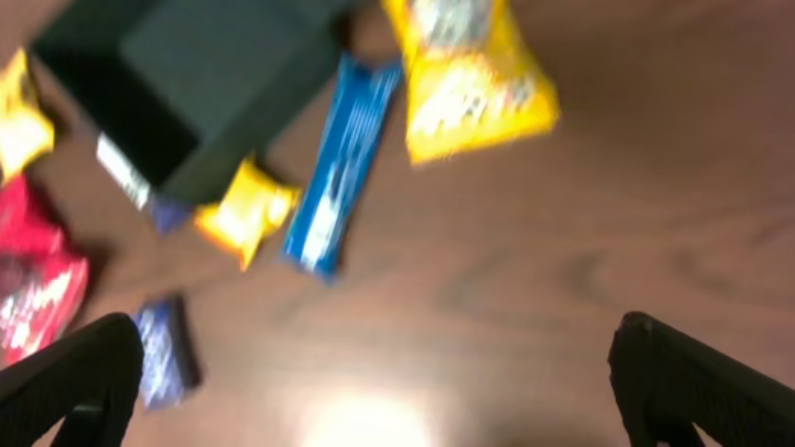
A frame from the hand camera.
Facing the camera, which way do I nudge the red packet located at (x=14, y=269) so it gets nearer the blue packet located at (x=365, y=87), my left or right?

Left.

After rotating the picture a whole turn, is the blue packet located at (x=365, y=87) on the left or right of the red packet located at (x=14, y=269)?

Right.

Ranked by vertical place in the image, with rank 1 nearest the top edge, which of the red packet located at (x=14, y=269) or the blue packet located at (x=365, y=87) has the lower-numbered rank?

The blue packet.

